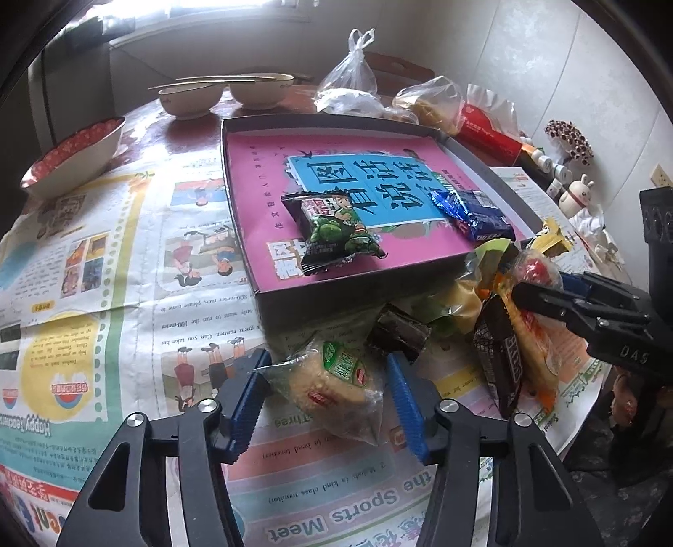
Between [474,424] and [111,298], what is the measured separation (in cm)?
19.7

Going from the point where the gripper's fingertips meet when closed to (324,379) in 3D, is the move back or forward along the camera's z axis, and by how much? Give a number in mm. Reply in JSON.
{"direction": "back", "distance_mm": 35}

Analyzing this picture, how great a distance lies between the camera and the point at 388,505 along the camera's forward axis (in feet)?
0.295

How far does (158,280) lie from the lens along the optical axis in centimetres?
13.9

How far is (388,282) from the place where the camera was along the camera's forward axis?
0.133 metres

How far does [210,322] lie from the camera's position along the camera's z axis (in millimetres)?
132

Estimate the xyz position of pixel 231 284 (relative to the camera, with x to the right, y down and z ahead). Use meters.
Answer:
(-0.060, -0.002, 0.149)

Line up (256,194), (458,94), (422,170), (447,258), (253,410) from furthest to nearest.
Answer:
1. (458,94)
2. (422,170)
3. (256,194)
4. (447,258)
5. (253,410)

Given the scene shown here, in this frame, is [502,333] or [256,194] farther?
[256,194]

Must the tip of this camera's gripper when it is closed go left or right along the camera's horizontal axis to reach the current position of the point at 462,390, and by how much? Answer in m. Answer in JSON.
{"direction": "right", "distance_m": 0.079}

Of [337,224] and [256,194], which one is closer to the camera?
[337,224]

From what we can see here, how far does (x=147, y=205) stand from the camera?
17.2cm

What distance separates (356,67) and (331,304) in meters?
0.505

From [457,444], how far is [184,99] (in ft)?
1.507

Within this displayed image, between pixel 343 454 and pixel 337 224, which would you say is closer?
pixel 343 454

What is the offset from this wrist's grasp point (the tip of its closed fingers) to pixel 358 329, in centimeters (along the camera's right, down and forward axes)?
(1.6, -1.1, 1.6)

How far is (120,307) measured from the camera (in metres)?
0.121

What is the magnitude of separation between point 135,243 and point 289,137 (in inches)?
7.69

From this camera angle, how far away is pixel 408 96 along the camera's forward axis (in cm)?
40.3

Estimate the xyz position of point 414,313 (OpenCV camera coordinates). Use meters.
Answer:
(0.052, 0.016, 0.157)

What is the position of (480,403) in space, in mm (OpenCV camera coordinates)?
(92, 71, 129)

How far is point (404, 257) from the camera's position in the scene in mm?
174

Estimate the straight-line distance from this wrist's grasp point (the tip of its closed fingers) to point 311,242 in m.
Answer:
0.061

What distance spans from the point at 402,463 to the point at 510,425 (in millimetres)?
65

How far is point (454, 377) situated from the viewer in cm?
13.8

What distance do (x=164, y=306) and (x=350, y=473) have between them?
0.134m

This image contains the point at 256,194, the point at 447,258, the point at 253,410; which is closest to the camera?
the point at 253,410
